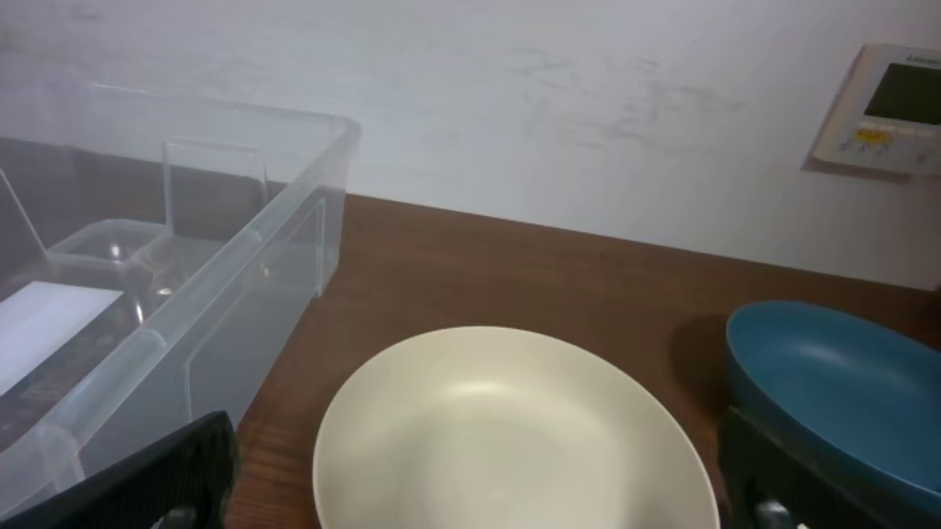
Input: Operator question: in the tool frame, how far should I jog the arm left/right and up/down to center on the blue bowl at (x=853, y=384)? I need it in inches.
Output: 12.7 in right, 7.3 in down
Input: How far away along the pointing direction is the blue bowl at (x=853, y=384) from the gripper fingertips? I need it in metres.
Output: 0.248 m
